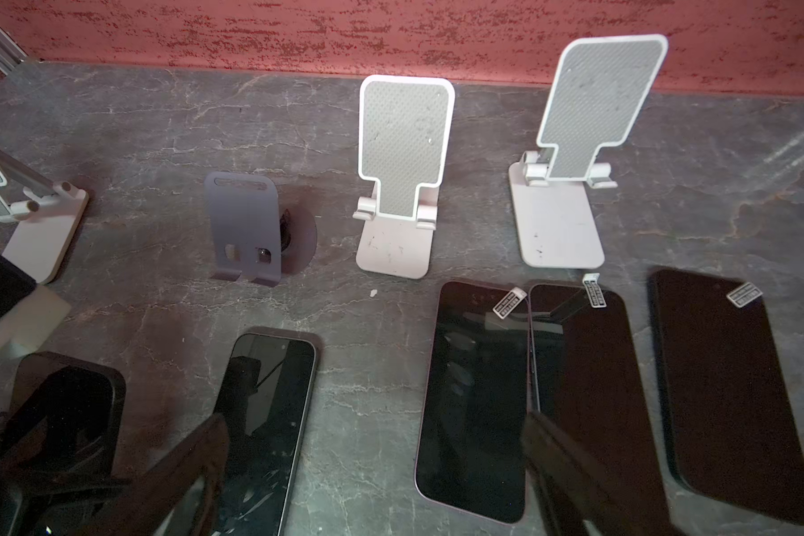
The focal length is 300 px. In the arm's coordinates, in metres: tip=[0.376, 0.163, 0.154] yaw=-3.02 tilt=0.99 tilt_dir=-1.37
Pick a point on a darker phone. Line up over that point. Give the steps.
Darker phone: pixel (469, 473)
Going straight down, the gripper lands at: (393, 444)
Gap right in the image ≈ 0.049 m
Gap up in the image ≈ -0.016 m
Image right, in the arm's axes = (cos(yaw), sin(yaw)) = (cos(-3.02), sin(-3.02)) = (-0.993, -0.121)
Image up, in the arm's axes = (-sin(yaw), cos(yaw)) = (0.121, -0.993)
Move = gap right · image right + gap up · image up = 0.049 · (-0.993, -0.121) + (-0.016) · (0.121, -0.993) = (-0.051, 0.010) m
Goal = tip + move = (0.376, 0.163) + (-0.051, 0.010) = (0.325, 0.173) m
Length of the move = √((-0.051)² + 0.010²) = 0.052 m
Lined up already (within 0.02 m)? 0.052 ≥ 0.02, so no
